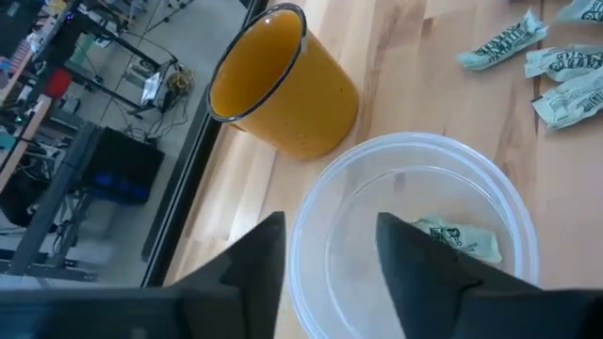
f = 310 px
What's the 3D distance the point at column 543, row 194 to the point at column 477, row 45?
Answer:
126 mm
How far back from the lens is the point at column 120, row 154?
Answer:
2329 mm
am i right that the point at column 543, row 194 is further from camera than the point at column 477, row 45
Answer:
No
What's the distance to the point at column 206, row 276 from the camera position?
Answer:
62 mm
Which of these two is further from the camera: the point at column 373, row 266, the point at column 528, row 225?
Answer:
The point at column 373, row 266
